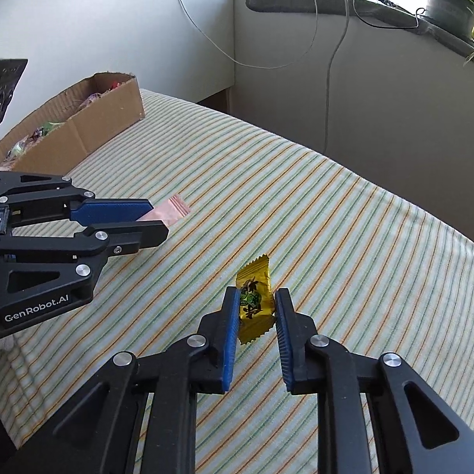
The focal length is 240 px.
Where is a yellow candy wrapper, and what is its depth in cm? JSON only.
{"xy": [255, 298], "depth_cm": 11.9}
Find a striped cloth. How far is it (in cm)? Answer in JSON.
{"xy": [384, 277], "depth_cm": 15.7}
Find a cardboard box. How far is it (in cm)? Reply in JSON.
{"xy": [86, 129], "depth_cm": 21.0}
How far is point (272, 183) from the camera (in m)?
0.21
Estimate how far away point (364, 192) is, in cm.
20.1
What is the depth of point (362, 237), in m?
0.18
